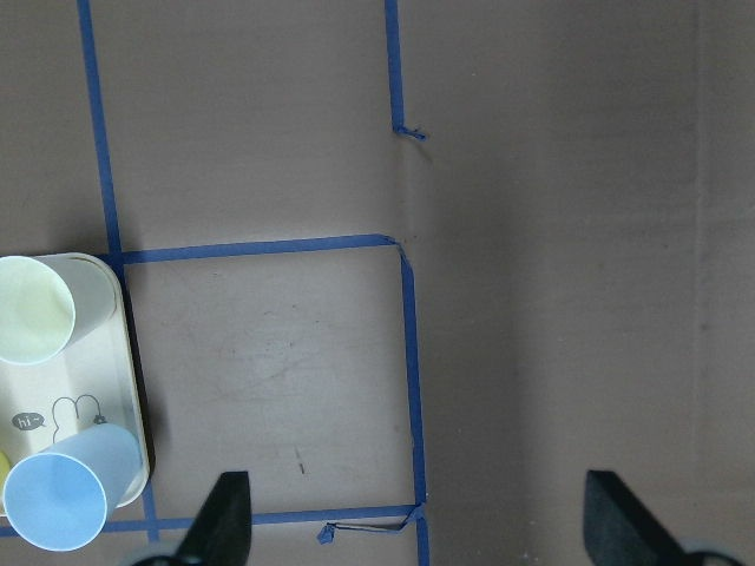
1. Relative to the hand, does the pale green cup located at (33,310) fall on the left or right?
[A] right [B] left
B
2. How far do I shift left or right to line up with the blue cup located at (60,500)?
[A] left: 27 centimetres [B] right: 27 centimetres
A
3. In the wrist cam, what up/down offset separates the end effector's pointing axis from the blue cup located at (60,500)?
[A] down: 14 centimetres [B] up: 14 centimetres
A
